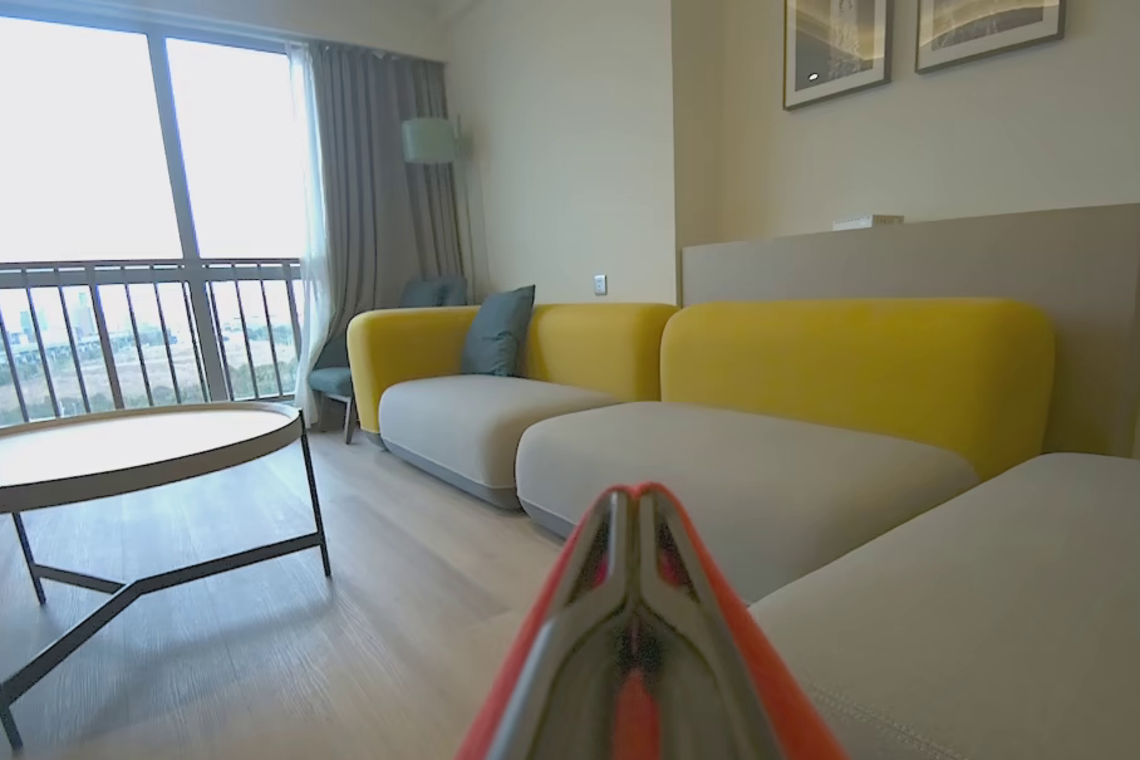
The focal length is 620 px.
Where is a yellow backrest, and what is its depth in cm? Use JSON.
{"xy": [918, 368], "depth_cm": 143.5}
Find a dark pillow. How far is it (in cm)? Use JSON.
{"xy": [494, 343], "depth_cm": 273.6}
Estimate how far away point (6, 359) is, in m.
2.629
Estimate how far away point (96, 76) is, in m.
2.670
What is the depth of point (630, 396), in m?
2.245
